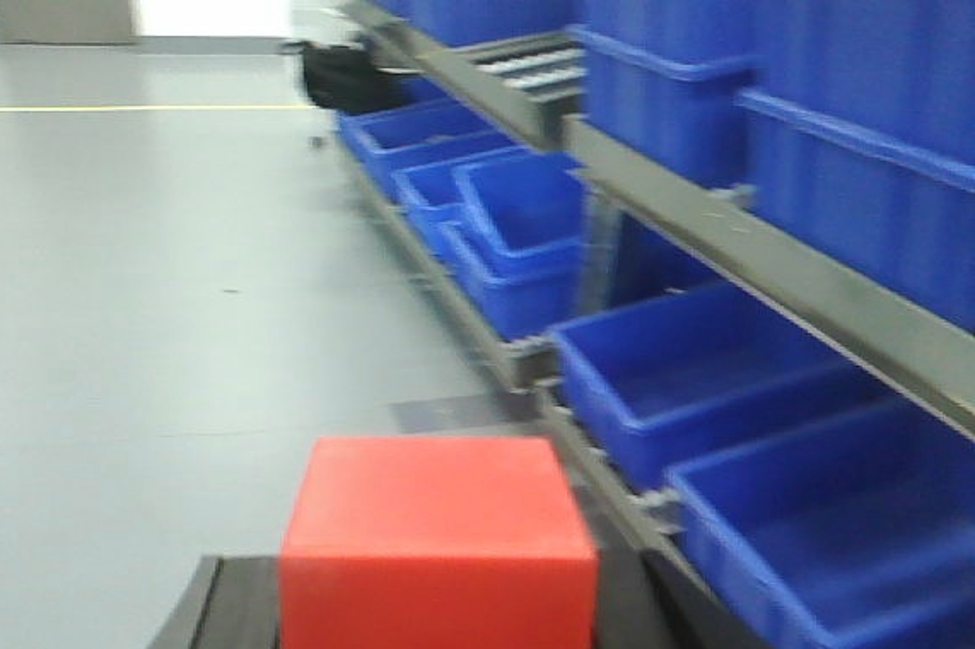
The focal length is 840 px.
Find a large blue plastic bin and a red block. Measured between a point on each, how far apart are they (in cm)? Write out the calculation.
Large blue plastic bin: pixel (885, 205), depth ≈ 79.3 cm
Red block: pixel (437, 555), depth ≈ 8.7 cm
Gap across the image ≈ 46.2 cm
Depth gap = 79.3 - 8.7 = 70.6 cm
Straight-line distance = sqrt(gap across the image^2 + depth gap^2) = sqrt(46.2^2 + 70.6^2) = 84.4 cm
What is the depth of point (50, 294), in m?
2.54
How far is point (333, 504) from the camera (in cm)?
9.6
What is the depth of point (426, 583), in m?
0.09
